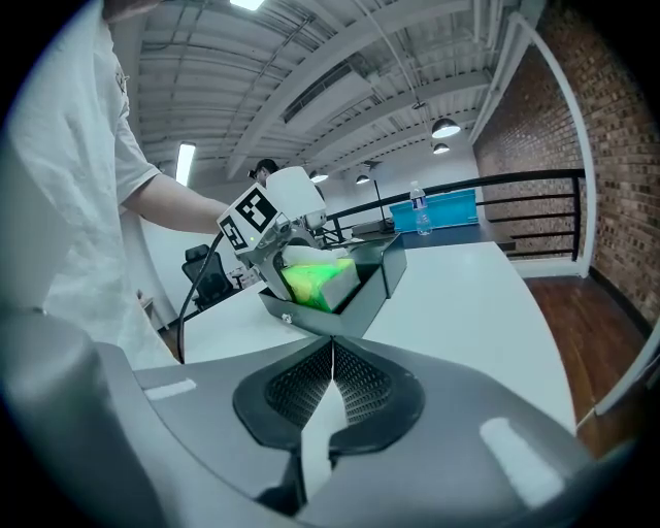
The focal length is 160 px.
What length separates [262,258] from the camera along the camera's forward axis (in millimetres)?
234

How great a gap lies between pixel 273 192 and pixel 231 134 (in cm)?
329.9

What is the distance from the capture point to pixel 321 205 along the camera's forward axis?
50.5 cm

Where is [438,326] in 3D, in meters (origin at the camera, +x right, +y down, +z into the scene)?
(0.134, 0.082, 0.166)

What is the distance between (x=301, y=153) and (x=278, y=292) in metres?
5.051

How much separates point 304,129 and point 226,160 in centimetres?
203.2

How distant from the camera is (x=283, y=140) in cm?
307.8

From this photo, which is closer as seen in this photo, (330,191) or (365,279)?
(365,279)

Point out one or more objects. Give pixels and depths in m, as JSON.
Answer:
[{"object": "container", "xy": [370, 285], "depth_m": 0.214}]

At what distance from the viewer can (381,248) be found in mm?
304

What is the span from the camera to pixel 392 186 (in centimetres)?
486.2

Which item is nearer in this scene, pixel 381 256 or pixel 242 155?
pixel 381 256

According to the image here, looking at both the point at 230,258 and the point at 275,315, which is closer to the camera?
the point at 275,315

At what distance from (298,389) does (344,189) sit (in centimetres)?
614.0

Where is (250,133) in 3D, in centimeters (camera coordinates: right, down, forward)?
(-154.5, -242.3, 224.3)

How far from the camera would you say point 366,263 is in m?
0.262

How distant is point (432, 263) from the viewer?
1.074 ft

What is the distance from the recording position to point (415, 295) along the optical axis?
0.242 m
